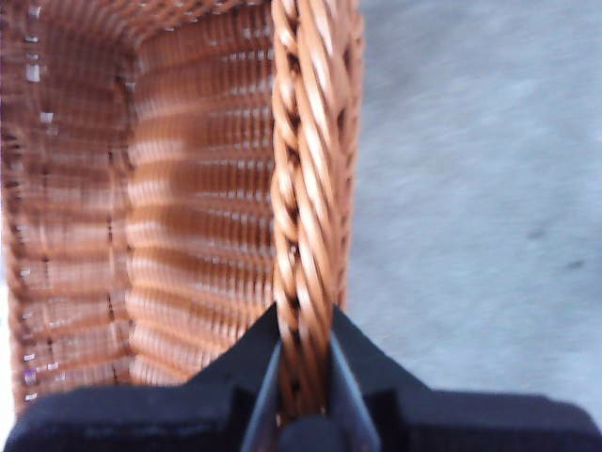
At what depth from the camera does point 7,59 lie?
0.174 m

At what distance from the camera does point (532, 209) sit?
23.9 centimetres

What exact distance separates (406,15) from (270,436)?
26.3 cm

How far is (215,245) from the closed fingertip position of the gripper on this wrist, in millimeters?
60

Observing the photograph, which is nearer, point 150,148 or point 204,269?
point 204,269

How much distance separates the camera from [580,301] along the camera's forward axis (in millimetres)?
228

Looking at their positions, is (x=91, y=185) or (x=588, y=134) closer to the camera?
(x=91, y=185)

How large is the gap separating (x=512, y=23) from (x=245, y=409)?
0.863 feet

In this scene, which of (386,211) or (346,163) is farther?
(386,211)

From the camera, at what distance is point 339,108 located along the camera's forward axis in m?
0.093

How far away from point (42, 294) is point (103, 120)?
0.279 ft

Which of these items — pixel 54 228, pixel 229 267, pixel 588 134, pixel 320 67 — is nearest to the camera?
pixel 320 67

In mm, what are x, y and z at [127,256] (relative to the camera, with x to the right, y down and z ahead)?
(-90, 16, 213)

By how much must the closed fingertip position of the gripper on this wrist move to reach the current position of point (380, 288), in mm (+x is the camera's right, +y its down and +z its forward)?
(47, 15, 139)

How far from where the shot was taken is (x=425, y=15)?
26.6 cm

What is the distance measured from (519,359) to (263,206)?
176mm

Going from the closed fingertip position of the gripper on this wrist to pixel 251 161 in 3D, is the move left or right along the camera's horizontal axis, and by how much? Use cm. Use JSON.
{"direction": "left", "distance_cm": 2.2}

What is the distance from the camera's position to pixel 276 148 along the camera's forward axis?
0.304ft

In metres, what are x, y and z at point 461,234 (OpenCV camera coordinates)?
(0.091, 0.006, 0.254)

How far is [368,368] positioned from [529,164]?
20.0 cm

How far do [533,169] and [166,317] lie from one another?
0.210m

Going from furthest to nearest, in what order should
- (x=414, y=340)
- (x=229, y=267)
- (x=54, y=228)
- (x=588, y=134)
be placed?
(x=414, y=340)
(x=588, y=134)
(x=54, y=228)
(x=229, y=267)

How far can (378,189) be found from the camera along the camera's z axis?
0.903 ft

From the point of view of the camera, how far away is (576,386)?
0.749ft

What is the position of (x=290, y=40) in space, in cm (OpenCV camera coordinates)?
(-0.4, -3.9, 9.0)

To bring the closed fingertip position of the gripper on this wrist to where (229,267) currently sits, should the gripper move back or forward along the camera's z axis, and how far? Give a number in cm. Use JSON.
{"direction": "forward", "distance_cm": 3.8}

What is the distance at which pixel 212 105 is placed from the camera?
7.07 inches
